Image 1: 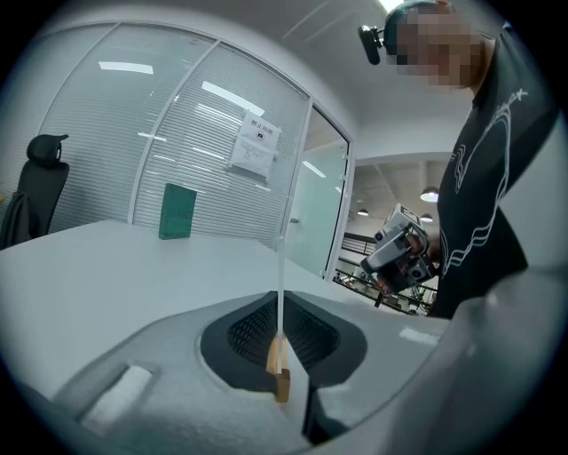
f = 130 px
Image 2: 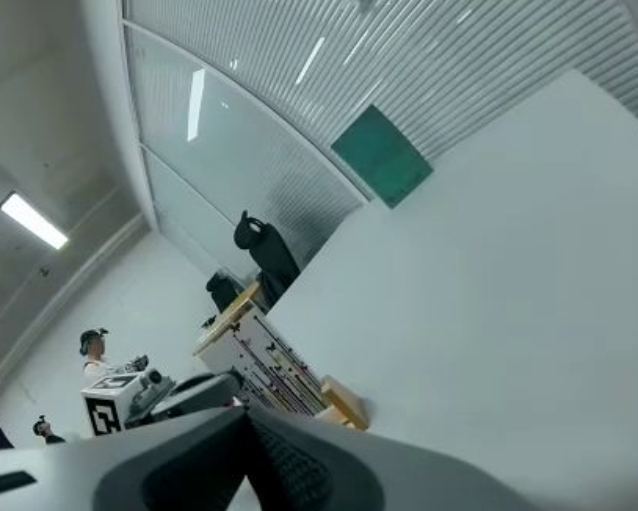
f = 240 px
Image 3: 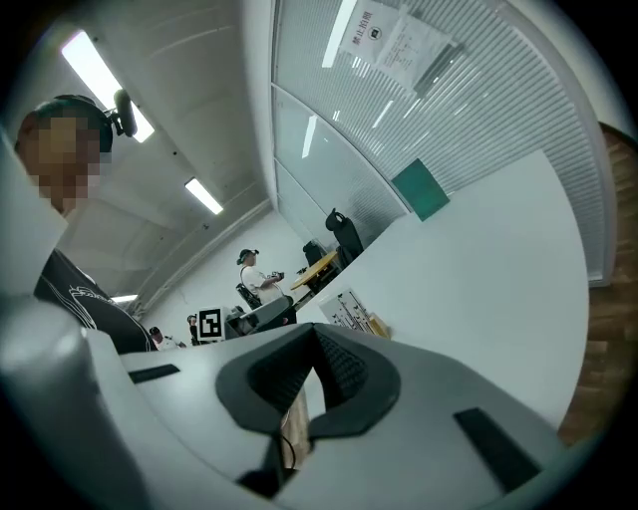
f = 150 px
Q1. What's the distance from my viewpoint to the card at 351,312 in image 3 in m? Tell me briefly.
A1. Around 0.29 meters.

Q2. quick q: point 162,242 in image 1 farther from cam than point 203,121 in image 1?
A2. no

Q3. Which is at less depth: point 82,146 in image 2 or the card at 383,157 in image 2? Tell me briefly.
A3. the card at 383,157 in image 2

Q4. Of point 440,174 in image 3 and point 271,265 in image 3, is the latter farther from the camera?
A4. yes

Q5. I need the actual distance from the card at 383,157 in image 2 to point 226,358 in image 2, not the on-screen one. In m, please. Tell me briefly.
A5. roughly 0.68 meters

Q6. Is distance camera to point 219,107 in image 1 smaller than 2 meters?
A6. yes

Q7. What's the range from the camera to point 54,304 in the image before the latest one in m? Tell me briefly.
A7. Its depth is about 2.17 meters.

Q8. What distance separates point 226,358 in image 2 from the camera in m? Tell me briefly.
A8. That's 0.22 meters.

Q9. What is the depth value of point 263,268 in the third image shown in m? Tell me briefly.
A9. 4.17 meters from the camera.

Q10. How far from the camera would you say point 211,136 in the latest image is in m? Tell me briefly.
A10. It's 2.02 meters away.

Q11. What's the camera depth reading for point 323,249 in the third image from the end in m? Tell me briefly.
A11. Close to 1.83 meters.

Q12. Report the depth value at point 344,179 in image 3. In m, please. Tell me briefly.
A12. It's roughly 1.30 meters from the lens.

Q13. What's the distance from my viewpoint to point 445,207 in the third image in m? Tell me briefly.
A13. It's 0.56 meters away.

